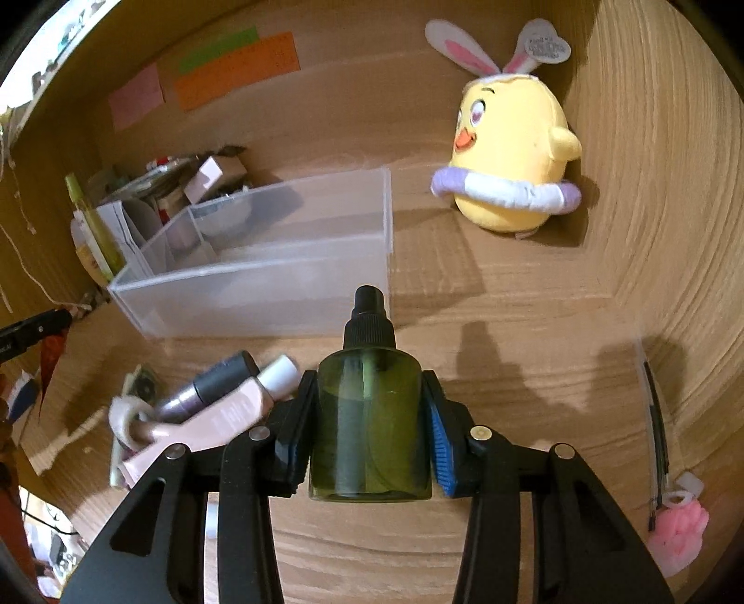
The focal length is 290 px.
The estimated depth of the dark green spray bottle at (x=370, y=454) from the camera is 76 millimetres.
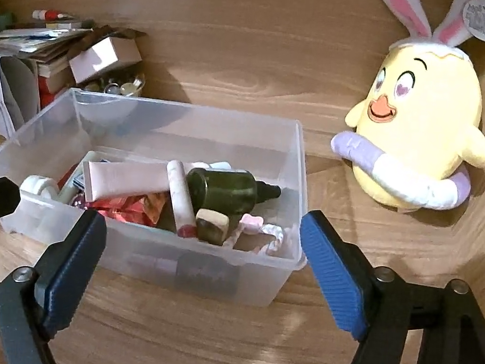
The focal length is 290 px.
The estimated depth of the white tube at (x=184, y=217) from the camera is 214 millimetres.
